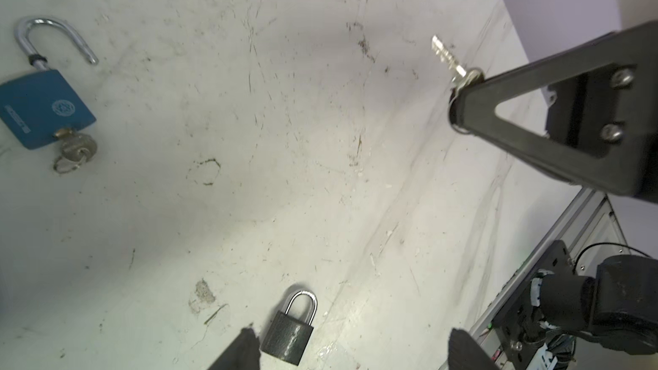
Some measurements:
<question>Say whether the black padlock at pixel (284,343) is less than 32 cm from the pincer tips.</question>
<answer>yes</answer>
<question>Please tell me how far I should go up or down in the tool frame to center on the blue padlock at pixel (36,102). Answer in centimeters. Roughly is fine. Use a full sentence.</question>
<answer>The up/down move of the end effector in its own frame that lines it up with the blue padlock at pixel (36,102) is 5 cm up.</answer>
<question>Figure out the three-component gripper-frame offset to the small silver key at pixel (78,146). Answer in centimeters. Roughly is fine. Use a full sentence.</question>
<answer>I can touch the small silver key at pixel (78,146) with my fingertips by moving 18 cm to the left, 3 cm up and 12 cm forward.</answer>
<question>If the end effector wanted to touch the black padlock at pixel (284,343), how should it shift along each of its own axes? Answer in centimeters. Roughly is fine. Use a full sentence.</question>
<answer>In the end effector's own frame, reaching the black padlock at pixel (284,343) takes a move of 5 cm to the left, 11 cm down and 8 cm forward.</answer>
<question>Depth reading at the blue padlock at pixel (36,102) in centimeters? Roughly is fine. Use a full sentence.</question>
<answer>Looking through the camera, the blue padlock at pixel (36,102) is about 17 cm away.</answer>
